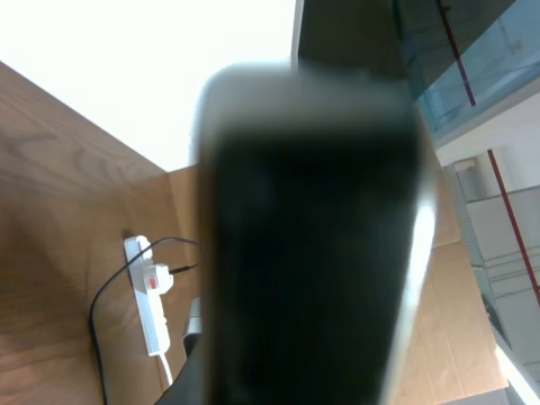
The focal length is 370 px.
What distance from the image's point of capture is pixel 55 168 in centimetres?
48.3

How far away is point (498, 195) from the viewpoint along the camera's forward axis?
3429mm

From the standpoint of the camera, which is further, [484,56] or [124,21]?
[484,56]

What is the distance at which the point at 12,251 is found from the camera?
0.359 meters

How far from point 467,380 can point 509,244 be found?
2.920 meters

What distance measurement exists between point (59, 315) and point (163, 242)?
48.2cm

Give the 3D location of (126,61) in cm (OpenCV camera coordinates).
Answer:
(-19.8, -19.4, 49.8)

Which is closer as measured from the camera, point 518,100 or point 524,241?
point 518,100

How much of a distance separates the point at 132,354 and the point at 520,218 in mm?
3793

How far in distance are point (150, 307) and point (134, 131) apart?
0.356 meters

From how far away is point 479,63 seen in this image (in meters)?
2.828

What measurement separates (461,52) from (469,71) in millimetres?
209

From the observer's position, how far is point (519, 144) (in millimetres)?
3197

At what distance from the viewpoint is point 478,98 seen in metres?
2.703

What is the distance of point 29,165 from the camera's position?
1.397ft

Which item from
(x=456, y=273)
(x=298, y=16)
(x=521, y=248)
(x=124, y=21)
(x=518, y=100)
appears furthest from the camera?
(x=521, y=248)

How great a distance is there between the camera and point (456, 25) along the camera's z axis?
302.1cm

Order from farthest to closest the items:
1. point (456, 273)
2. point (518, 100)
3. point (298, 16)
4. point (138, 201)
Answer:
point (518, 100) > point (456, 273) > point (138, 201) > point (298, 16)

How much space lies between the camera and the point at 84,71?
1.624ft

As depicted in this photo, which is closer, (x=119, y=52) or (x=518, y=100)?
(x=119, y=52)

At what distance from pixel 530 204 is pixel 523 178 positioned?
10.90 inches

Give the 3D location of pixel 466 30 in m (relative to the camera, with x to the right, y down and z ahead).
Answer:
(1.609, -1.409, 2.993)

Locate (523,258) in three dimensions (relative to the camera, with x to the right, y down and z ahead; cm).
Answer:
(232.1, 51.0, 334.0)
